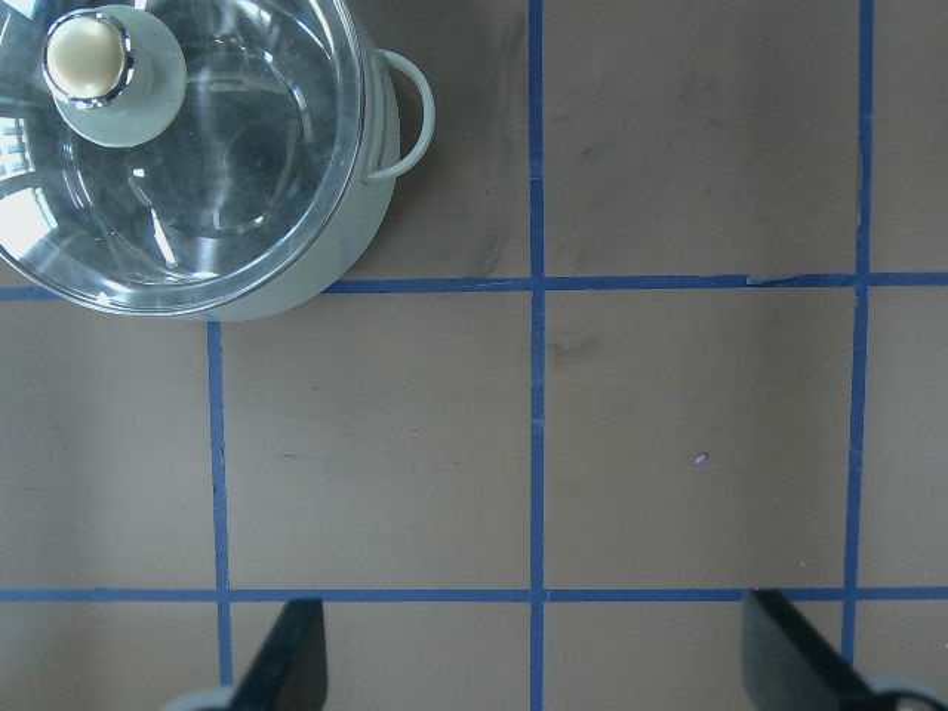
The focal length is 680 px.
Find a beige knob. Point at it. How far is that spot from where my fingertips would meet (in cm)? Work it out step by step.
Where the fingertips would meet: pixel (529, 608), depth ≈ 16.0 cm
Beige knob: pixel (83, 51), depth ≈ 30.9 cm
Forward = object depth − fingertip depth = 30.9 − 16.0 = 14.9 cm
Right of the fingertips ≈ -19.2 cm
Down from the fingertips ≈ -19.6 cm
Straight-line distance = √(forward² + right² + down²) = √(14.9² + (-19.2)² + (-19.6)²) = 31.2 cm
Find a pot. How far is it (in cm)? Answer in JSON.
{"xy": [145, 177], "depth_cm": 42.5}
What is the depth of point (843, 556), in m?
0.52
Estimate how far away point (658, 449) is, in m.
0.51
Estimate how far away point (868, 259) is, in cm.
49.5
